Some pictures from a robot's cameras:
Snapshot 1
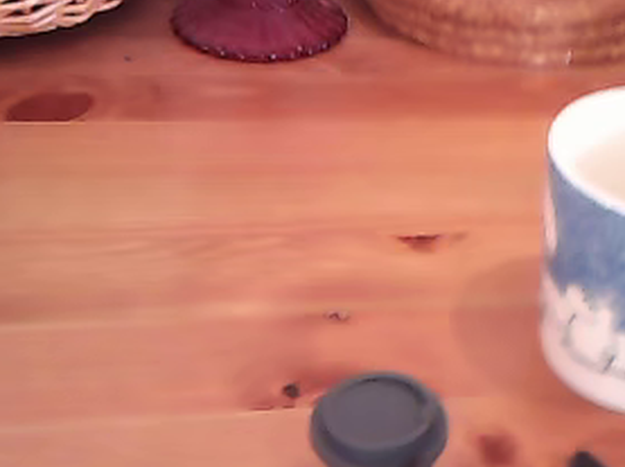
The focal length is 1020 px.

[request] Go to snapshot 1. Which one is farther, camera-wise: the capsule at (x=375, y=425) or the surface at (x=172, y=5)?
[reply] surface at (x=172, y=5)
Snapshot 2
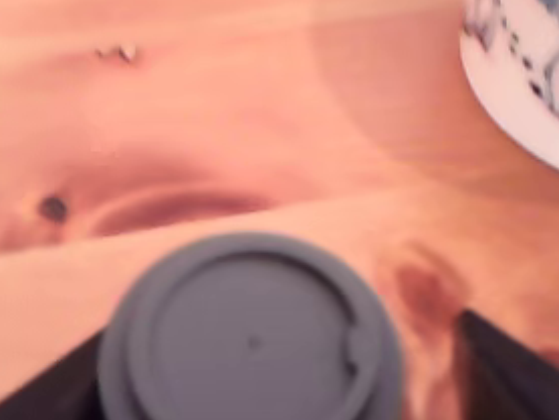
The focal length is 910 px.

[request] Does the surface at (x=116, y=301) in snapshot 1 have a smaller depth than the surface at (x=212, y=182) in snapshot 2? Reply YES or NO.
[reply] NO
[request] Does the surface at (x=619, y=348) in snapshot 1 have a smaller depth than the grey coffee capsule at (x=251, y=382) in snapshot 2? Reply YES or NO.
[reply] NO
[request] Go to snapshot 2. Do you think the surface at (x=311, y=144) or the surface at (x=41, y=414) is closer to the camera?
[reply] surface at (x=41, y=414)
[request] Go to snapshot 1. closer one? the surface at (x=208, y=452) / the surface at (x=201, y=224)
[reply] surface at (x=208, y=452)
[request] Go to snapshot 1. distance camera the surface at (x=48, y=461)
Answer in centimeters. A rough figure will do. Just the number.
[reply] 31
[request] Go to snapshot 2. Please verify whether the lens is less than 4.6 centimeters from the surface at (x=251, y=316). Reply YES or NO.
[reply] NO
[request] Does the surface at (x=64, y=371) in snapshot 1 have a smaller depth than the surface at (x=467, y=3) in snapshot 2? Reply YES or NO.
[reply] NO
